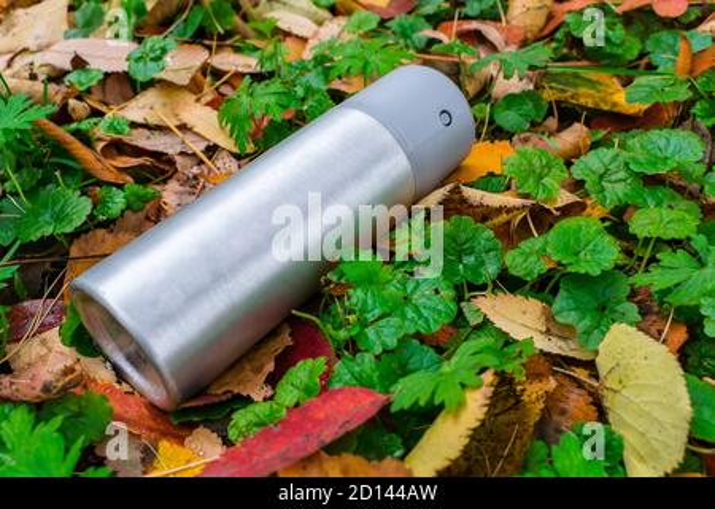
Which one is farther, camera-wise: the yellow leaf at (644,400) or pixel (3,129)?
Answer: Pixel (3,129)
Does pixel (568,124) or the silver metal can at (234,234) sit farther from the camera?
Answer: Pixel (568,124)
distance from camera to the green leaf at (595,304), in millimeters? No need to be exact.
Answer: Approximately 456 mm
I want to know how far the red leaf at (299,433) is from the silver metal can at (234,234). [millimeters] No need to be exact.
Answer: Approximately 78 mm
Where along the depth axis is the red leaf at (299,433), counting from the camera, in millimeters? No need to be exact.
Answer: Approximately 404 mm
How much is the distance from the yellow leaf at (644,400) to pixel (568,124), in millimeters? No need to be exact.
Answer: Approximately 193 mm
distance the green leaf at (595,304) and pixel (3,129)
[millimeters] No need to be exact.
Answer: Approximately 234 mm
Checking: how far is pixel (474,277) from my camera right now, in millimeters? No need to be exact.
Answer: Approximately 469 mm
